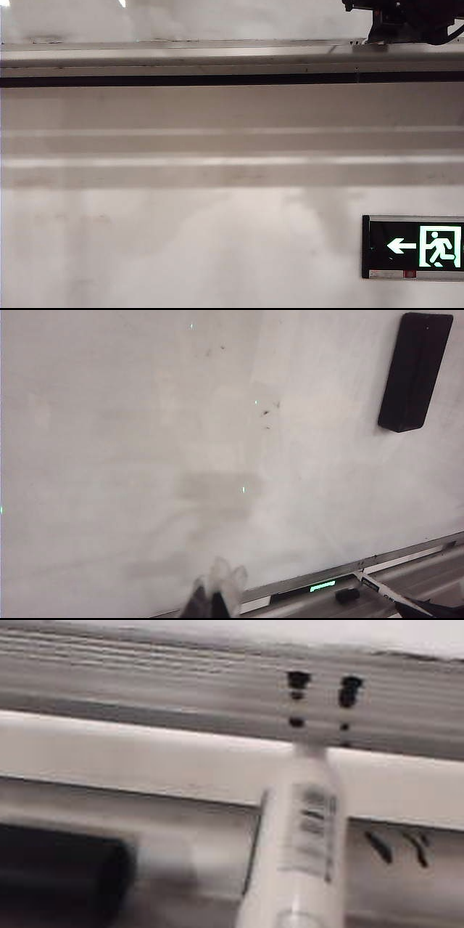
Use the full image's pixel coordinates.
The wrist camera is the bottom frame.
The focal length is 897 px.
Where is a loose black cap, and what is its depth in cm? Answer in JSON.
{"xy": [26, 867], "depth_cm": 14.6}
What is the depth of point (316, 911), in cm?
12.2
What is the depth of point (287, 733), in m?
0.16
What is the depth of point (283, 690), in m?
0.15
